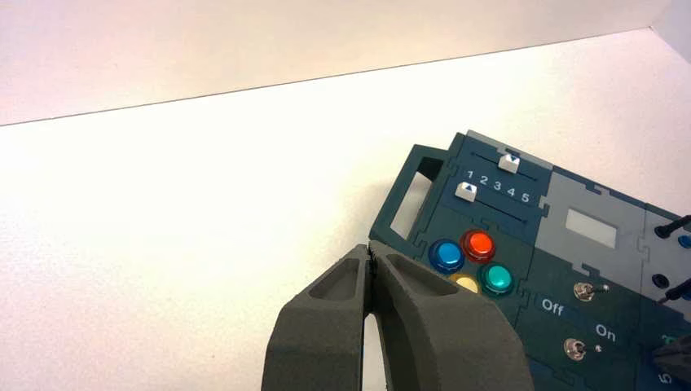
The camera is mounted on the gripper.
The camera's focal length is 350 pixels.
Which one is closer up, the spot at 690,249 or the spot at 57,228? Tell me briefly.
The closer one is the spot at 690,249.
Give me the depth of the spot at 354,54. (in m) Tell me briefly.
0.526 metres from the camera.
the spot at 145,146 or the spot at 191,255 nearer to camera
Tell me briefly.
Pretty sure it's the spot at 191,255.
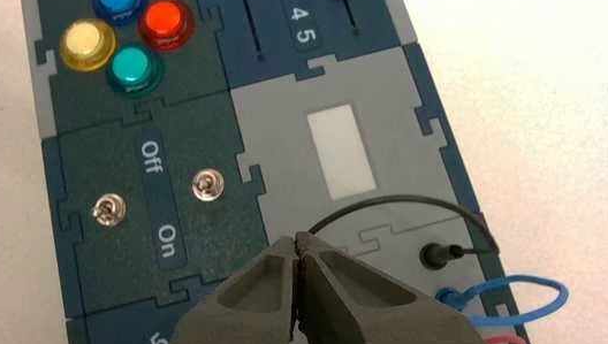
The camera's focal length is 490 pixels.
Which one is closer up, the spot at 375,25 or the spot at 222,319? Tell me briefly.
The closer one is the spot at 222,319.
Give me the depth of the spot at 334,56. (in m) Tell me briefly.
0.274 metres from the camera.
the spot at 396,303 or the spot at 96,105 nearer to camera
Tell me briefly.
Pretty sure it's the spot at 396,303.
